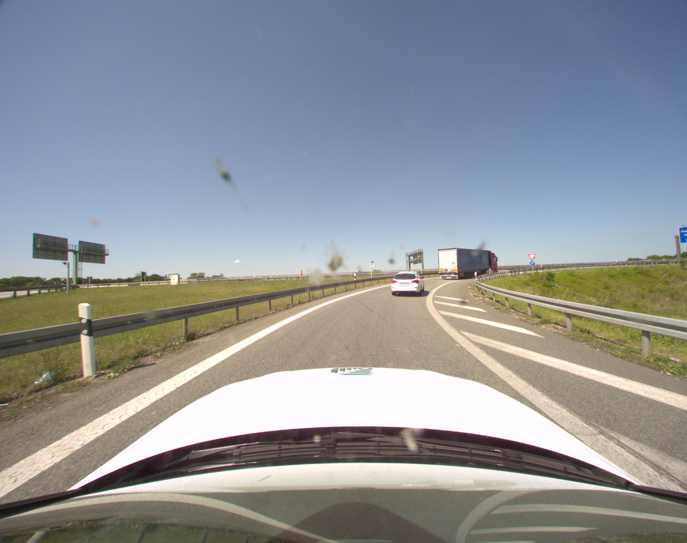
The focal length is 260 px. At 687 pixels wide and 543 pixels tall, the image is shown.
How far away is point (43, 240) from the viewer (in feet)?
148

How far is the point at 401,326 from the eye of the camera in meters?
7.17

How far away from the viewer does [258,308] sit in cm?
1103

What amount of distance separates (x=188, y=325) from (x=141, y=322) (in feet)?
7.24

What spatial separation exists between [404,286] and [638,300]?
1651 inches

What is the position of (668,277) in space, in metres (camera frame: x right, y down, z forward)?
(53.75, 1.32, 43.12)

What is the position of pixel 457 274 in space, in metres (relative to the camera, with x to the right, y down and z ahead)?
(14.01, 0.58, 32.91)

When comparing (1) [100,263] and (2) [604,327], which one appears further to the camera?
(1) [100,263]

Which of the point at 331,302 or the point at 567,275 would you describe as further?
the point at 567,275

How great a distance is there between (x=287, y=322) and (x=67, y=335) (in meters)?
4.52

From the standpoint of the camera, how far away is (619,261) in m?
49.9

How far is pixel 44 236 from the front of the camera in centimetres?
4533

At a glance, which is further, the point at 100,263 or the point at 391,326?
the point at 100,263

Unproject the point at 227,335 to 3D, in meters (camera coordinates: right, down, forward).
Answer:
(-2.89, 1.54, 6.13)

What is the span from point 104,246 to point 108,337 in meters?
70.8

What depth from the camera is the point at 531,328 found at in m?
6.91

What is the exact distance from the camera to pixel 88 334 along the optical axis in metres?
4.26

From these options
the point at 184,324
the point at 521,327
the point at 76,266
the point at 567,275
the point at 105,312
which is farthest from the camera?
the point at 76,266

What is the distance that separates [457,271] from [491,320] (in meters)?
25.9

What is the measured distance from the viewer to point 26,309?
33.7 feet

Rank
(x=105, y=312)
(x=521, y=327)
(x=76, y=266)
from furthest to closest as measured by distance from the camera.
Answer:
(x=76, y=266), (x=105, y=312), (x=521, y=327)

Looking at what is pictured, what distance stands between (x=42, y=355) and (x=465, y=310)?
38.2ft

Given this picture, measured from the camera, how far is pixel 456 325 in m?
7.25
